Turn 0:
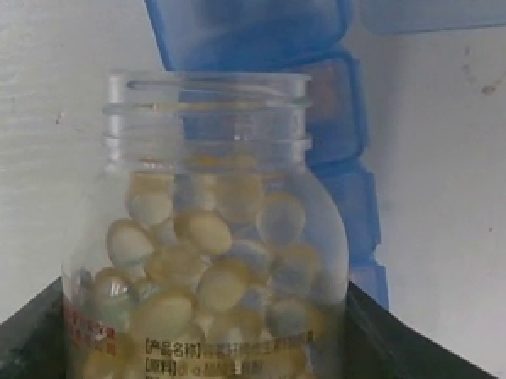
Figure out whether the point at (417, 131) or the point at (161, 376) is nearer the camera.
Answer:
The point at (161, 376).
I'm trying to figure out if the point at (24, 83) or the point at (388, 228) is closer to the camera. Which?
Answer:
The point at (24, 83).
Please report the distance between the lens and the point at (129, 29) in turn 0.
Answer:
15.2 centimeters.
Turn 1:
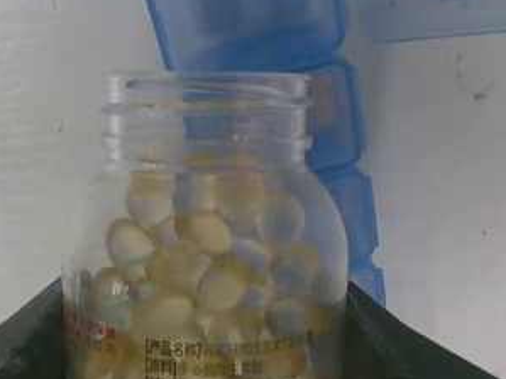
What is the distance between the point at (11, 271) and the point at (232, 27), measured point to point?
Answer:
10.1 centimeters.
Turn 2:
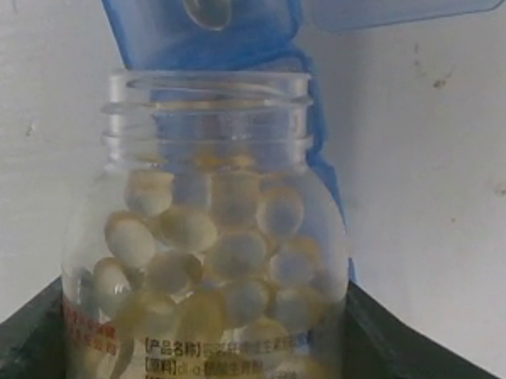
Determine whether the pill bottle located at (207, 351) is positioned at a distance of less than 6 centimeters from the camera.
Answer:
No.
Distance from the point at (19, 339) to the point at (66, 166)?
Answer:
8.2 centimeters.
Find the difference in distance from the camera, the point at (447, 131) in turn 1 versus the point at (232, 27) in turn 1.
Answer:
4.4 centimeters.
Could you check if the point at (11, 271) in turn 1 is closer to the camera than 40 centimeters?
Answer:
Yes.
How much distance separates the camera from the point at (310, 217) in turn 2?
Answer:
10.9 centimeters.
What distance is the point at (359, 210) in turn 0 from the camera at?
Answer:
15.9 centimeters.
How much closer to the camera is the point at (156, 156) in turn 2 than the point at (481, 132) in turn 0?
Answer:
7.3 centimeters.
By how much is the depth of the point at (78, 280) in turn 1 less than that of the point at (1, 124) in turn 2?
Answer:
5.7 centimeters.
